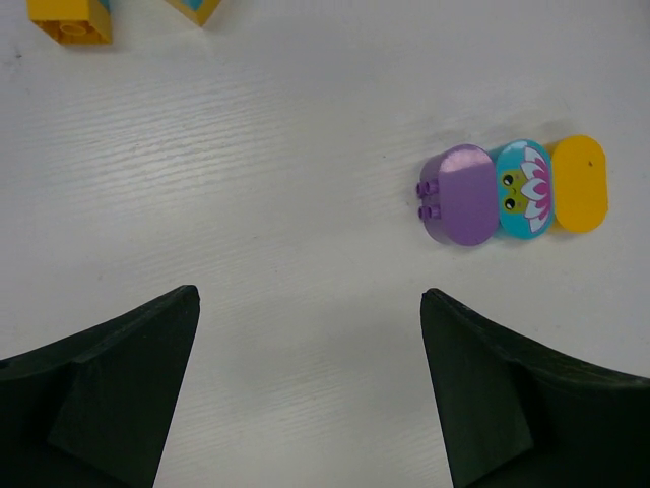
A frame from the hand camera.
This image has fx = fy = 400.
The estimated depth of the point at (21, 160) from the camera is 24.3 cm.
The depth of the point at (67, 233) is 24.9 cm.
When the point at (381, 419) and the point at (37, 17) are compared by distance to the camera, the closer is the point at (37, 17).
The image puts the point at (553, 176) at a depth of 25.0 cm.
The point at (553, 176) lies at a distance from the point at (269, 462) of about 26.7 cm.
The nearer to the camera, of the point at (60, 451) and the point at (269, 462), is the point at (60, 451).
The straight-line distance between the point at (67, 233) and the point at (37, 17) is 12.1 cm.
